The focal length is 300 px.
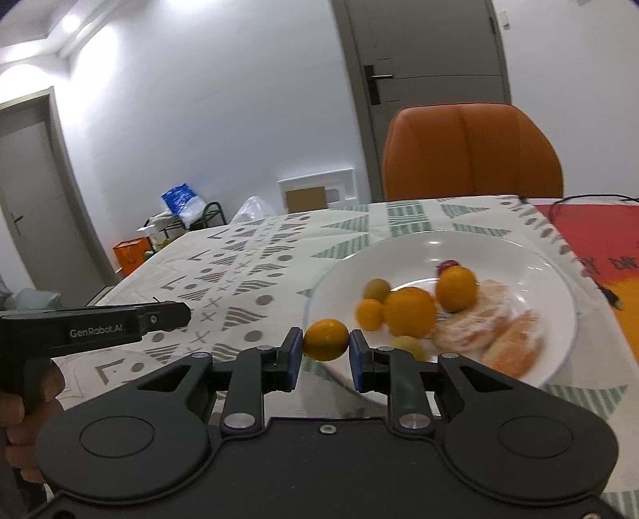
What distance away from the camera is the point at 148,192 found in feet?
6.483

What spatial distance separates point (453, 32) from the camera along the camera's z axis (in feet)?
3.672

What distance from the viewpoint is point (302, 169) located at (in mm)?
1696

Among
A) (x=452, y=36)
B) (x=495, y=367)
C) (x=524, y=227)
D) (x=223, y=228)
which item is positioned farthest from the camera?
(x=452, y=36)

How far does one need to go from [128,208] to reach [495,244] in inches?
104.25

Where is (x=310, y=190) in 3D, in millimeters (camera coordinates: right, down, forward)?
(-99, -426, 1698)

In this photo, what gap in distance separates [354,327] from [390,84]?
60.27 inches

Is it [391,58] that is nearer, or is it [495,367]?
[495,367]

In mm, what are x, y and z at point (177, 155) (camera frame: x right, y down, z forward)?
(-1040, -750, 1788)

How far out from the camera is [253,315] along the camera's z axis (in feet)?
0.949

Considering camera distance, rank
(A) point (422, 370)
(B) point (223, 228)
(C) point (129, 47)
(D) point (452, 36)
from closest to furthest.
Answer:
(A) point (422, 370) → (B) point (223, 228) → (D) point (452, 36) → (C) point (129, 47)

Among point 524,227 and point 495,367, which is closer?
point 495,367

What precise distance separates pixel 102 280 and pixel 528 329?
313.9 centimetres

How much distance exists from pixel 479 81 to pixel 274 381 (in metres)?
1.734

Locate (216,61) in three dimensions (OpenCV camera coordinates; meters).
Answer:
(-0.682, -1.234, 1.423)

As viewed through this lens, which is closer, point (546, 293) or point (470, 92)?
point (546, 293)

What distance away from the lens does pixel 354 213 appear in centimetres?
47.4

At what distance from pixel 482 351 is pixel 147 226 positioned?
7.283ft

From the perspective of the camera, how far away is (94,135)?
1.799 meters

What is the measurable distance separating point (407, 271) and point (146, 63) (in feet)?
7.509

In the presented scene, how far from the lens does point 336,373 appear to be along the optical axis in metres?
0.170

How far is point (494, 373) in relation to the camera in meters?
0.072

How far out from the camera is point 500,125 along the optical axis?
60.7 cm
